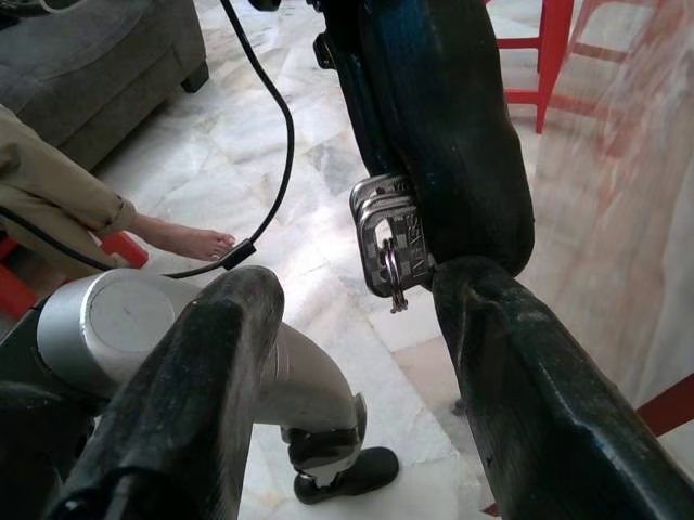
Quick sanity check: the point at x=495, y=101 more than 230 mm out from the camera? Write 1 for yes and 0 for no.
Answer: 0
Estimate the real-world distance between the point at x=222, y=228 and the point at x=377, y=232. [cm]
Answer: The point at x=222, y=228 and the point at x=377, y=232 are 111.8 cm apart.
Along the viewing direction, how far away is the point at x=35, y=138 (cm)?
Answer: The z-distance from the camera to the point at x=35, y=138 is 87.0 cm.
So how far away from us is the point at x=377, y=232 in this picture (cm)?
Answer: The distance between the lens and the point at x=377, y=232 is 10.2 cm.
